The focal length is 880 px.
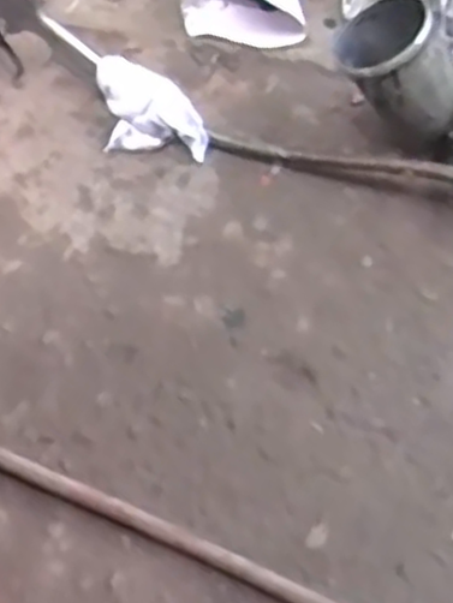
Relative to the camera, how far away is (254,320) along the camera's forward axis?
0.701m

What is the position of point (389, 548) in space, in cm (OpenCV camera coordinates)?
(11.3, 16.8, 64.6)

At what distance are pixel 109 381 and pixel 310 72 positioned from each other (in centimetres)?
31.9

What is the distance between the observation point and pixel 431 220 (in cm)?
71.8

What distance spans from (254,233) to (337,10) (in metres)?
0.236

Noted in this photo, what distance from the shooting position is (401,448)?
666 millimetres

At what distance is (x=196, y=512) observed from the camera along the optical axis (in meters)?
0.657

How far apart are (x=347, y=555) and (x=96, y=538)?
0.174 meters

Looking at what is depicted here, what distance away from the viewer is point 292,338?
0.696 m

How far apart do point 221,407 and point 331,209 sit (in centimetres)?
18.5

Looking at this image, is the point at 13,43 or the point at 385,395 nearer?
the point at 385,395

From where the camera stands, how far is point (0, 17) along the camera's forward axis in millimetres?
728

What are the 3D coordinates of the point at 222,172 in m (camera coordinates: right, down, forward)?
(-0.003, -0.110, 0.739)

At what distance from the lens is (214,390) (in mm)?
682

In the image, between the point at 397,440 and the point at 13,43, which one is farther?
the point at 13,43

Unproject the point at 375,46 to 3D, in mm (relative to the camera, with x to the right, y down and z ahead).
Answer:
(118, -200, 669)

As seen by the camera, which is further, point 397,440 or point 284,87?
point 284,87

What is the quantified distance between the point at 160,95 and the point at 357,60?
0.538ft

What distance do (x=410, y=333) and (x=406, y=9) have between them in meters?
0.249

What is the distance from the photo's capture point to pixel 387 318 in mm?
694

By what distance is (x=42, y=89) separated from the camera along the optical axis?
0.768m
